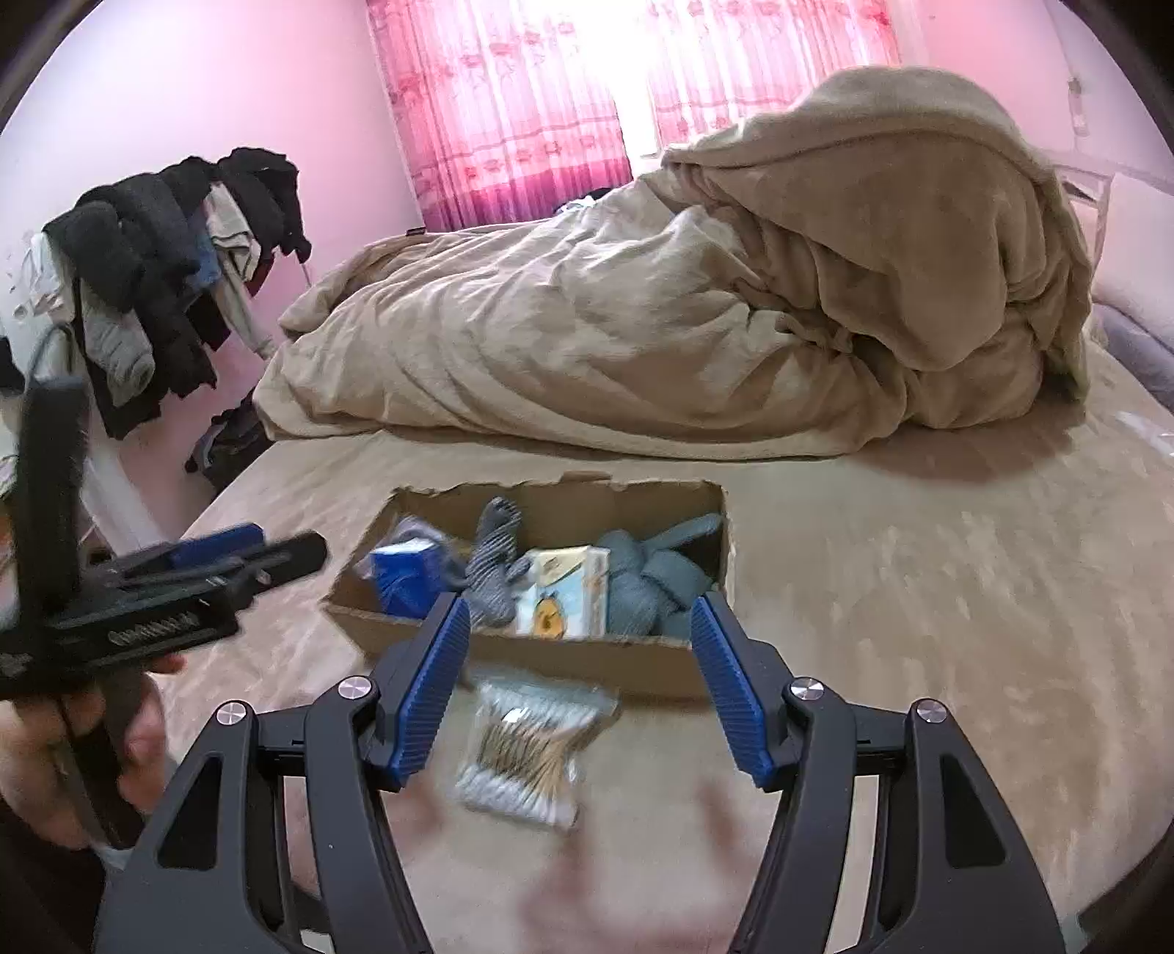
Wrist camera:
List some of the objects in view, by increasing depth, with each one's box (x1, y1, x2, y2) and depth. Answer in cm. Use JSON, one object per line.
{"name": "bag of cotton swabs", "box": [456, 670, 619, 831], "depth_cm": 20.6}
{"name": "small yellow white box", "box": [515, 546, 609, 639], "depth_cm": 24.5}
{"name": "gray knitted toy", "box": [597, 513, 722, 640], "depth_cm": 25.5}
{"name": "blue packet", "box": [368, 538, 448, 619], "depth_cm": 26.3}
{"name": "gray knitted toy", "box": [463, 496, 530, 627], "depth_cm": 29.1}
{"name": "cardboard box", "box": [322, 473, 728, 702], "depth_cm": 31.6}
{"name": "beige blanket", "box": [255, 69, 1090, 459], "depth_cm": 31.7}
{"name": "black jacket", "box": [217, 147, 312, 263], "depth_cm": 114.9}

